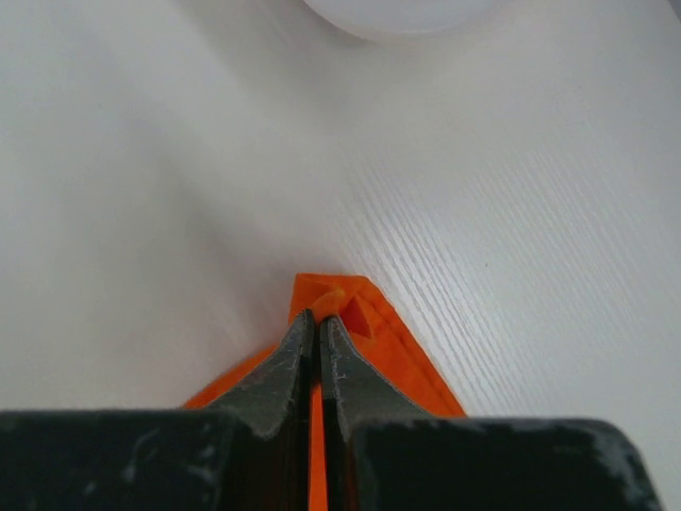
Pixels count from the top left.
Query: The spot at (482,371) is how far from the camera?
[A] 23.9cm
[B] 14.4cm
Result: A
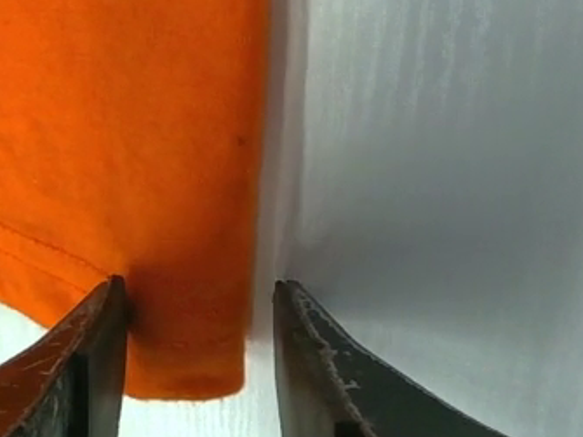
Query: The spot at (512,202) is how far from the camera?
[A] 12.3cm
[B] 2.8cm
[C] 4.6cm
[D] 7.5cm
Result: A
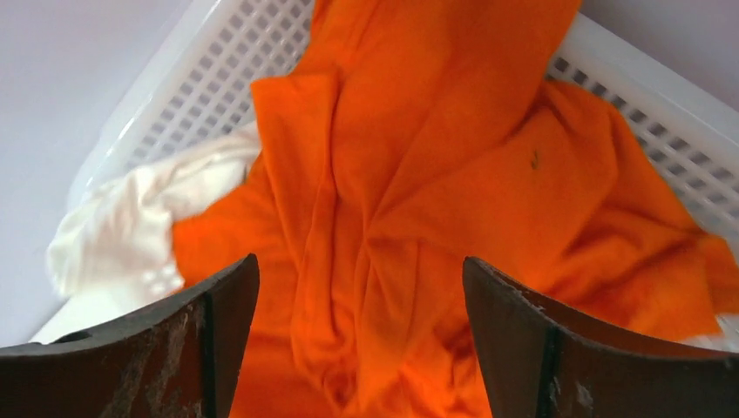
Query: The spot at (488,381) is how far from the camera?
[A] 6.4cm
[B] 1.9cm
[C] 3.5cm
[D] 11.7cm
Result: D
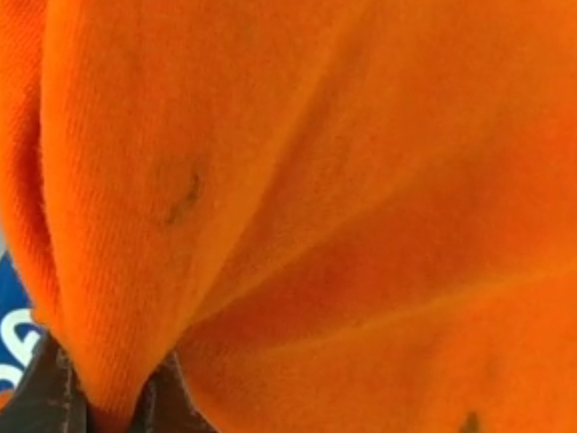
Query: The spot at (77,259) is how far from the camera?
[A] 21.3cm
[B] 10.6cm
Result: B
